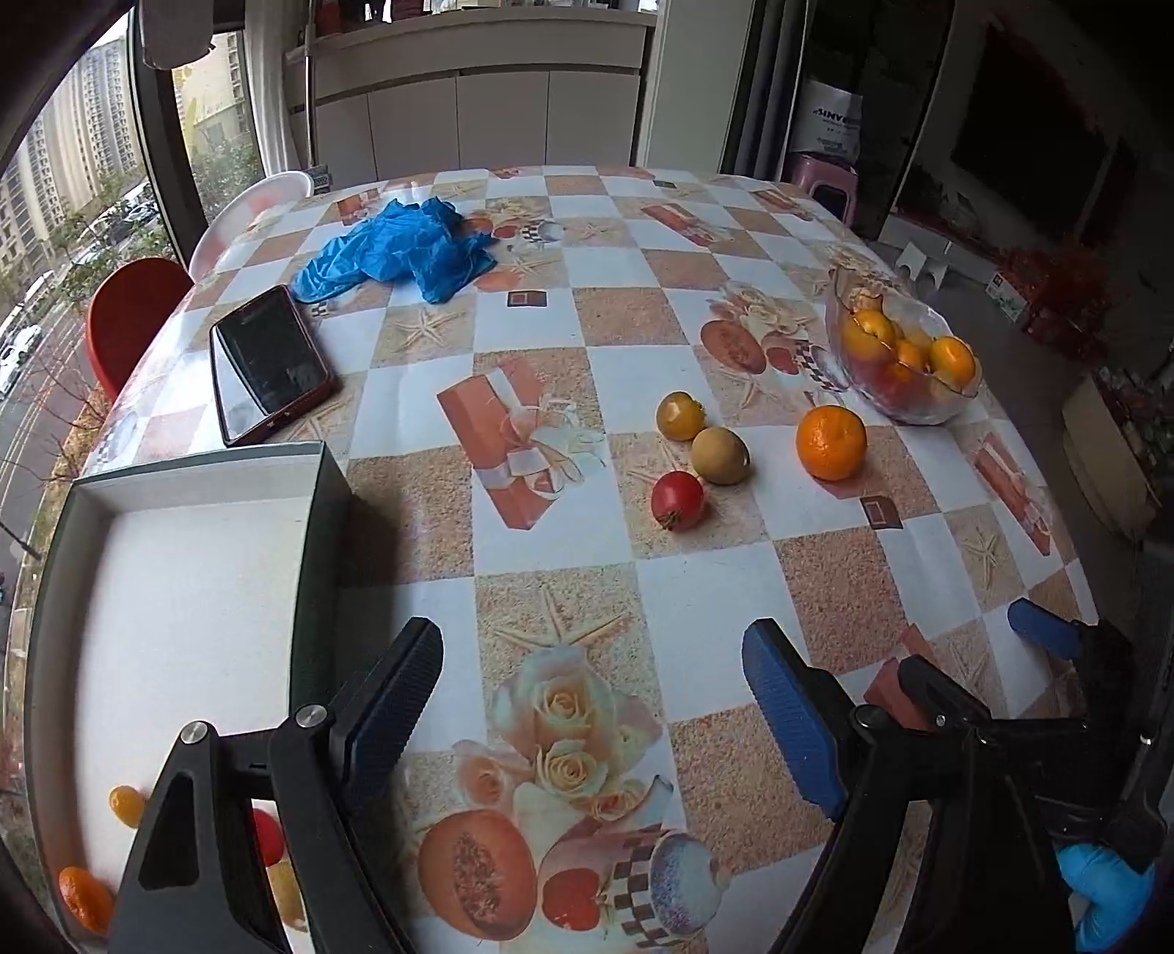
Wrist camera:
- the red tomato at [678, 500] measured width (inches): 0.9
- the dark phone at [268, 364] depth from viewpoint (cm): 22.0
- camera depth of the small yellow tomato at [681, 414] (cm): 20.3
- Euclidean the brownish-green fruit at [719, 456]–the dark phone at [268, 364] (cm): 26.7
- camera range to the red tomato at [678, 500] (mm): 177
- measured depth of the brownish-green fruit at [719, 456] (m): 0.189
